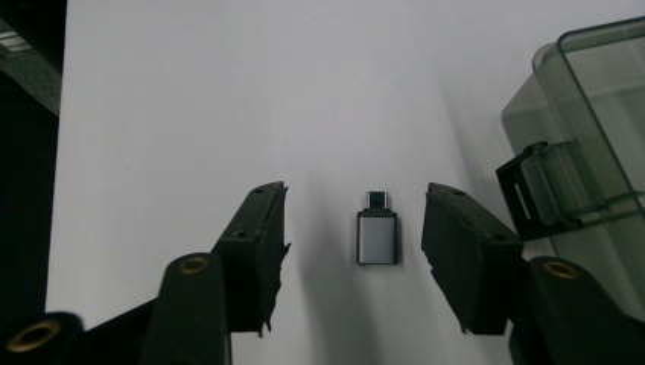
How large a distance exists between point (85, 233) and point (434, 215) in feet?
0.441

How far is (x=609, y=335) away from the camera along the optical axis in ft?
0.154

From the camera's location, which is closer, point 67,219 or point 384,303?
point 384,303

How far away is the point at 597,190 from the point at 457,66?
77 mm

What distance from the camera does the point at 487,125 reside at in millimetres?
131

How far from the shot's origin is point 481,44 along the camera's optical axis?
0.468 feet

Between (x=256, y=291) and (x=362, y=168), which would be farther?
(x=362, y=168)

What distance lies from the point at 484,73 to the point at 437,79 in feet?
0.065

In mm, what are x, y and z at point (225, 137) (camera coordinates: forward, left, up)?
(140, 41, 19)

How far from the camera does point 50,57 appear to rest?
30.6 centimetres

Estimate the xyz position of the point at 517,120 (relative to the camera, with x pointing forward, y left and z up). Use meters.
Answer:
(0.118, -0.070, 0.022)

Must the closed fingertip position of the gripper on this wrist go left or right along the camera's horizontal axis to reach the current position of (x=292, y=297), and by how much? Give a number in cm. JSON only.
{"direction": "left", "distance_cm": 1.9}

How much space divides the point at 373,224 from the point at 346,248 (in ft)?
0.047

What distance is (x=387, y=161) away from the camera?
5.14 inches

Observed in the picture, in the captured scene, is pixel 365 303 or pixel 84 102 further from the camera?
pixel 84 102

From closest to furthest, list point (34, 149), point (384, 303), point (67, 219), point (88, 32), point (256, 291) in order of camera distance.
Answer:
point (256, 291), point (384, 303), point (67, 219), point (88, 32), point (34, 149)

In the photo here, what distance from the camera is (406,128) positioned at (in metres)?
0.134

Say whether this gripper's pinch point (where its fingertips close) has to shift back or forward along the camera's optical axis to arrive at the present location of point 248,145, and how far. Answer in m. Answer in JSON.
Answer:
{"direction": "forward", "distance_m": 0.026}

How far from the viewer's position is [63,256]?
0.131 m

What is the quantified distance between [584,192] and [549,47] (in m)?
0.042

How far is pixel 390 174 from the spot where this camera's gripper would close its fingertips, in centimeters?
2.6

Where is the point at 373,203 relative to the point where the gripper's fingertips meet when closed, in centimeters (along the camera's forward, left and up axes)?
(0.9, -1.0, -0.1)

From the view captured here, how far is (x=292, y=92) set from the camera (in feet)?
0.472

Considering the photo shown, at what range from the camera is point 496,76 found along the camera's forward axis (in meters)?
0.137

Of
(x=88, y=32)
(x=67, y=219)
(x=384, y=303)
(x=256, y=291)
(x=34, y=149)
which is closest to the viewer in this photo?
(x=256, y=291)

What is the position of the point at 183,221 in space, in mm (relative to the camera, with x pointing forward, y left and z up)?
(131, 55, -15)

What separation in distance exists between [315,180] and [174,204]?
0.058 metres
